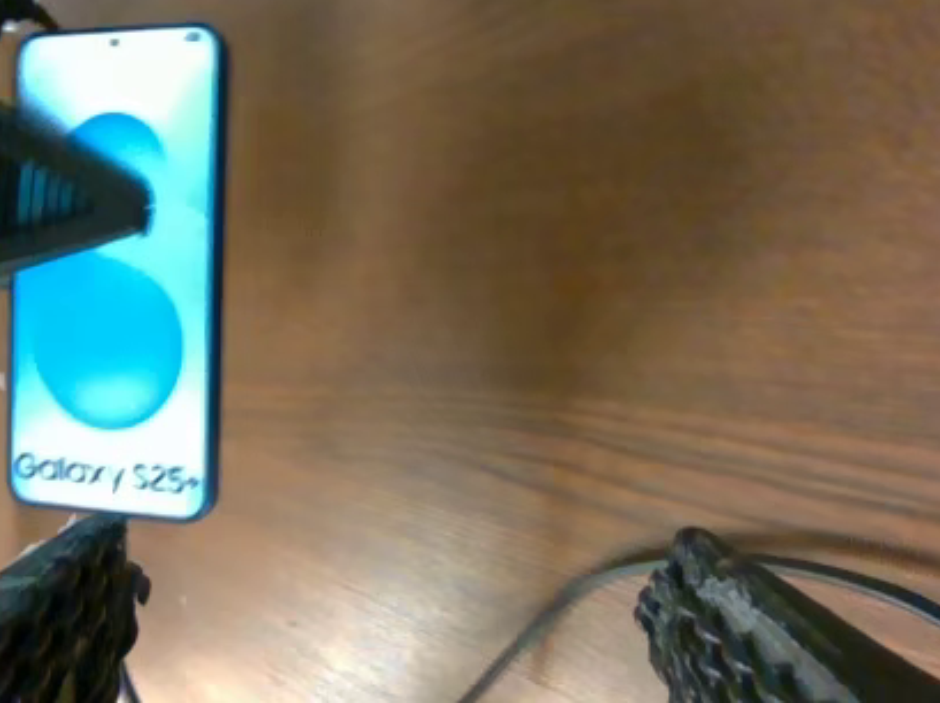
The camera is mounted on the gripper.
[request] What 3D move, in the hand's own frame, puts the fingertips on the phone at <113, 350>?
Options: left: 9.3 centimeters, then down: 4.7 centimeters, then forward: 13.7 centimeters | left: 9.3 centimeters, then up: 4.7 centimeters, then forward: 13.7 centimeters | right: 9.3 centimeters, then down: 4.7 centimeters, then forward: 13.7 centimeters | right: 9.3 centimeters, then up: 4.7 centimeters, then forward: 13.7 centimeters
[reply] left: 9.3 centimeters, then down: 4.7 centimeters, then forward: 13.7 centimeters
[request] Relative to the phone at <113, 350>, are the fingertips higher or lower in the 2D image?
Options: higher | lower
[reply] lower
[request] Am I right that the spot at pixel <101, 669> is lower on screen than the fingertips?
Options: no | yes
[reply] yes
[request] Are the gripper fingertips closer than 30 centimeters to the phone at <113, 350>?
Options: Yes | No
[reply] Yes
